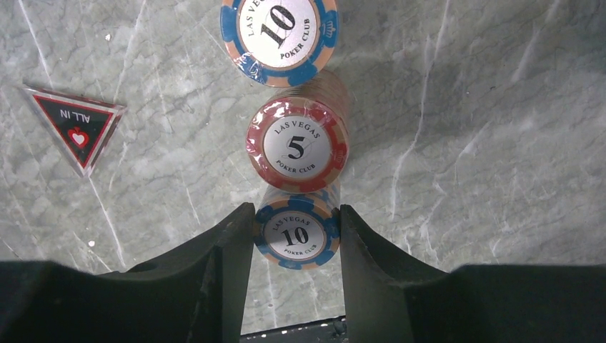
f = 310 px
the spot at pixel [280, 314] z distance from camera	10 inches.
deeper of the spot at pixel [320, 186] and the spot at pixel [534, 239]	The spot at pixel [534, 239].
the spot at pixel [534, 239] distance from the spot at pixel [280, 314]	8 inches.
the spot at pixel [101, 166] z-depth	9 inches.
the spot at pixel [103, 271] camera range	11 inches.
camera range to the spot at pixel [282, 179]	5 inches.
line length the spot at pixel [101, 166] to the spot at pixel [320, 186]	7 inches.
